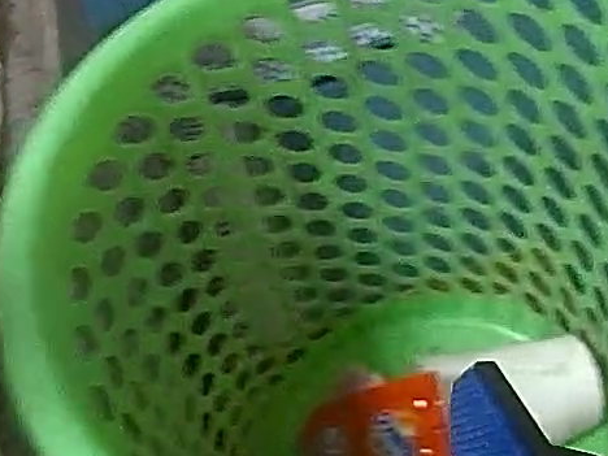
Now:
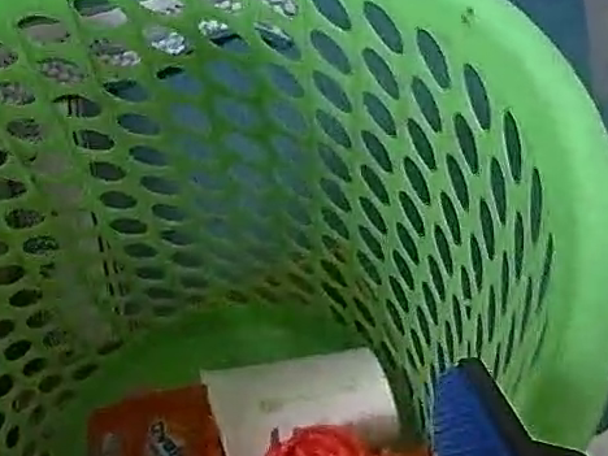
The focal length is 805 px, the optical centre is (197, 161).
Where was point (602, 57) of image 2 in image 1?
out of view
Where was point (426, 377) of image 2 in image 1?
out of view
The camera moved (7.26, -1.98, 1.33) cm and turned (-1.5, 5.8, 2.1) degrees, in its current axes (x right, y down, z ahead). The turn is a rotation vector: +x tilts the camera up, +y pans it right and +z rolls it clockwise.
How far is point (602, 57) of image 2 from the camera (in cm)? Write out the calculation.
Same point in image 1: out of view, so can't triangulate
Depth ~ 56.8 cm
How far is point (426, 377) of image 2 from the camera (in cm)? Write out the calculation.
Same point in image 1: out of view, so can't triangulate
Depth ~ 35.2 cm
